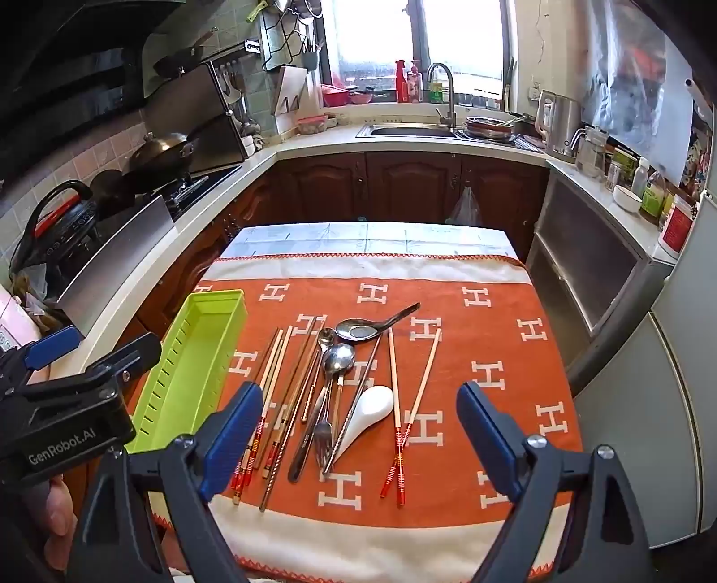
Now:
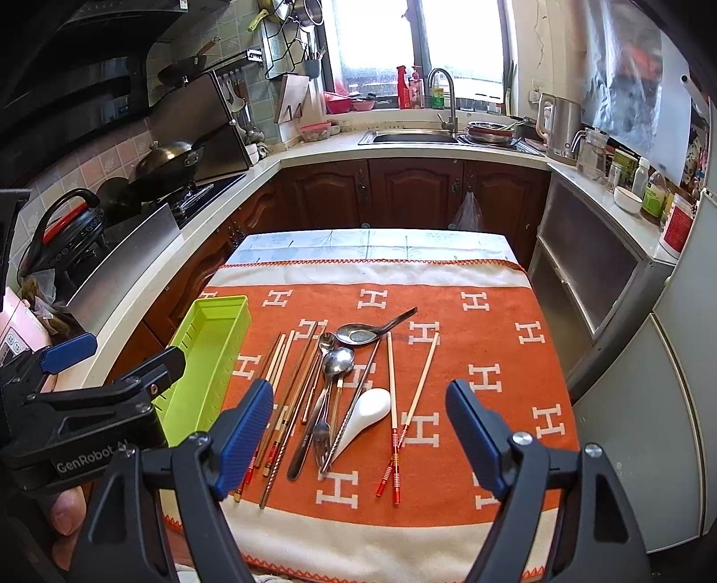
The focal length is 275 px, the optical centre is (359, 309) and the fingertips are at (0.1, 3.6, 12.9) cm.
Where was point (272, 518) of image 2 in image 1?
[273, 520]
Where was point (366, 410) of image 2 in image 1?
[368, 409]
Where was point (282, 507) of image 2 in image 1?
[283, 509]
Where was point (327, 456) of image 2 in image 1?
[329, 457]
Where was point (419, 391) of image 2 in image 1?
[422, 388]
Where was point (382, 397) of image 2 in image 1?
[385, 395]
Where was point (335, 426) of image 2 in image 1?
[336, 425]
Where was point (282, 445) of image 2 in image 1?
[282, 445]
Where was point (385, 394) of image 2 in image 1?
[388, 392]
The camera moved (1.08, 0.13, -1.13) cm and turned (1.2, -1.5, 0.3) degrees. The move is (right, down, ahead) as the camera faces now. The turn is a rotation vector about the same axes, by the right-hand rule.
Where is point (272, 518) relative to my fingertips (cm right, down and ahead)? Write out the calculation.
Match in image 1: (273, 520)
Lens distortion: too large to triangulate
Estimated depth ≈ 22.8 cm
Right of the camera ≈ -9.7 cm
Down from the camera ≈ 23.2 cm
Offset = (right, down, depth) - fingertips = (-9.7, 23.2, 22.8) - (0.1, 3.6, 12.9) = (-9.8, 19.6, 9.9) cm
Is that point where the fingertips would close? no
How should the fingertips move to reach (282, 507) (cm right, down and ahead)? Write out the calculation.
Match in image 1: (283, 509)
Lens distortion: too large to triangulate
Estimated depth ≈ 23.8 cm
Right of the camera ≈ -8.6 cm
Down from the camera ≈ 22.0 cm
Offset = (right, down, depth) - fingertips = (-8.6, 22.0, 23.8) - (0.1, 3.6, 12.9) = (-8.7, 18.4, 10.9) cm
Is that point where the fingertips would close? no
